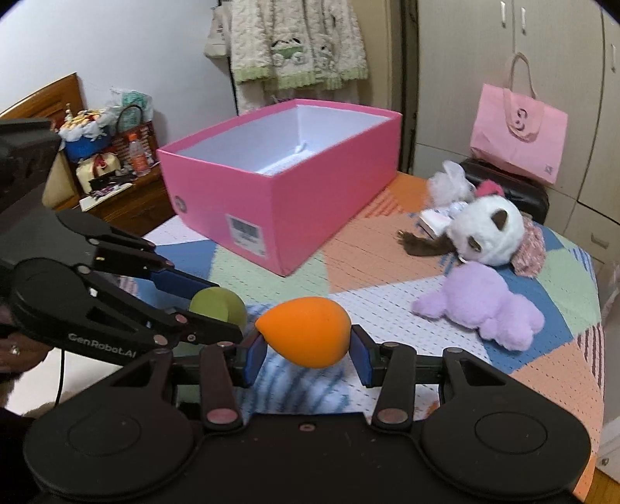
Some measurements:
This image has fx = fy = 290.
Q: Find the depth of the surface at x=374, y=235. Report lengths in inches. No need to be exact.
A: 13
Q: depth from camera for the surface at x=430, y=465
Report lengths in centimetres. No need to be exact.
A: 4
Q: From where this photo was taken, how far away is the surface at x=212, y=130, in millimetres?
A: 354
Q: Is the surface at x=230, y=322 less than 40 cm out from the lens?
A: Yes.
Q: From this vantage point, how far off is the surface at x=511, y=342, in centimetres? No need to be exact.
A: 18
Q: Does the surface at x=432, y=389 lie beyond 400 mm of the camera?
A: No.
